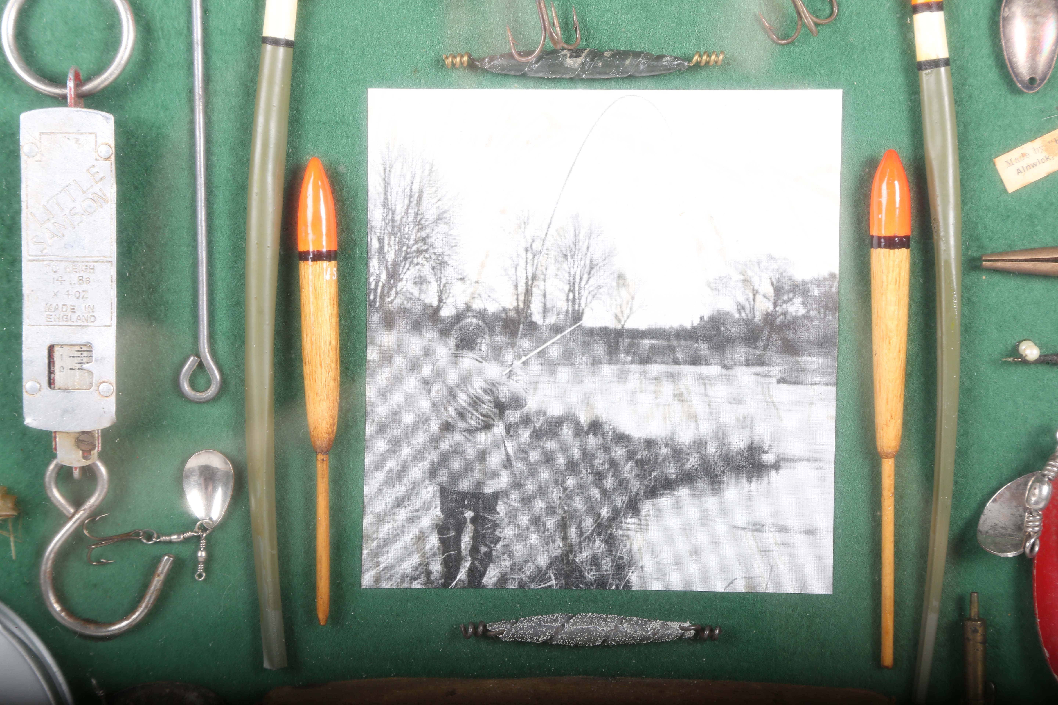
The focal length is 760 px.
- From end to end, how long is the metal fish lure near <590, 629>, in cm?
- I'd say 6.2 cm.
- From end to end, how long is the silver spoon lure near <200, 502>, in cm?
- I'd say 3.9 cm.
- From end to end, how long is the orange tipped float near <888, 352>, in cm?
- I'd say 11.5 cm.
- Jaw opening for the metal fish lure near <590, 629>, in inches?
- 0.3 in
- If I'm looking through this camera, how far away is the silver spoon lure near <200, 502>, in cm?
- Estimated at 17.9 cm.
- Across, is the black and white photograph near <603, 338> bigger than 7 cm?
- yes
